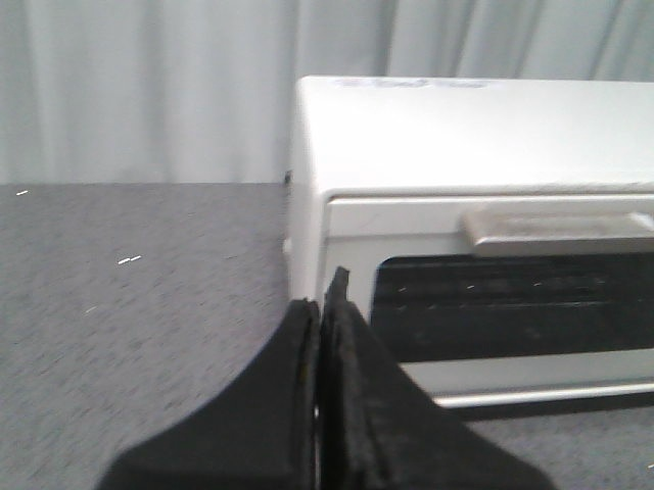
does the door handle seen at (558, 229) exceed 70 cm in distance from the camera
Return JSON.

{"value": false}

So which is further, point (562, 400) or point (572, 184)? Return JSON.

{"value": "point (562, 400)"}

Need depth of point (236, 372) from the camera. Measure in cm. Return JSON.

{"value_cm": 41.1}

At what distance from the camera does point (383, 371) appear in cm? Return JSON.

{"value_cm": 8.5}

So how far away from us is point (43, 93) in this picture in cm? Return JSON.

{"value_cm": 60.5}

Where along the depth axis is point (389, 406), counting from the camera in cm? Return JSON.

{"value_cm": 7.3}

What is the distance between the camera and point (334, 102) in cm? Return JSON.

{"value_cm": 37.6}

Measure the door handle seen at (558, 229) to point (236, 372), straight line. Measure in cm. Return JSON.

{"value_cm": 27.1}

